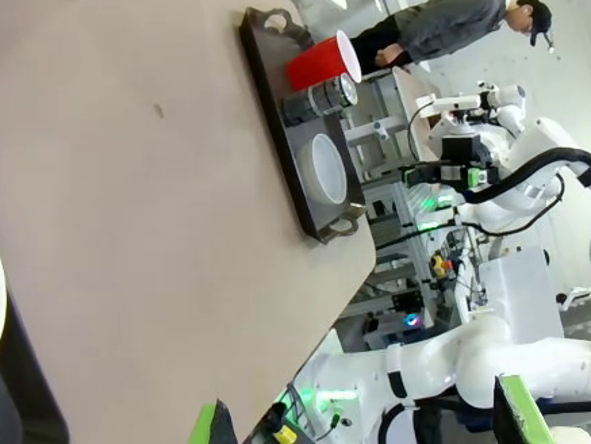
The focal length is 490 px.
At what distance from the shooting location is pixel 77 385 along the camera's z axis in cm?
35.9

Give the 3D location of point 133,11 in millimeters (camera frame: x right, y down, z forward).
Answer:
(-205, -260, 552)

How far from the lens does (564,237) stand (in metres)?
3.675

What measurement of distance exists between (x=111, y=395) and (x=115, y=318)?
7.1 centimetres

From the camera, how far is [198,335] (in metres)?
0.556

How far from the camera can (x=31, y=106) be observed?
0.370 m

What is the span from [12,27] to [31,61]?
1.42 inches

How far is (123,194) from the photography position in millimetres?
479

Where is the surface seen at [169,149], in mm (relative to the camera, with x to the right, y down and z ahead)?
(-154, -88, 583)

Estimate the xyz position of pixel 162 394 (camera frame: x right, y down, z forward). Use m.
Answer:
(-0.136, 0.174, 0.465)

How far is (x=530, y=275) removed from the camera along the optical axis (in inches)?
89.85

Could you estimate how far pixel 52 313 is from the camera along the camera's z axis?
352mm

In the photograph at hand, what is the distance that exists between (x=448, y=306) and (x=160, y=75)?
103.69 inches

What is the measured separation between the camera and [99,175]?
0.448 metres

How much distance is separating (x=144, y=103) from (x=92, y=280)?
23.5 cm

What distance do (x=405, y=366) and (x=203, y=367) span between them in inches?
20.76

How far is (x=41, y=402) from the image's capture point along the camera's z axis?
0.288 metres
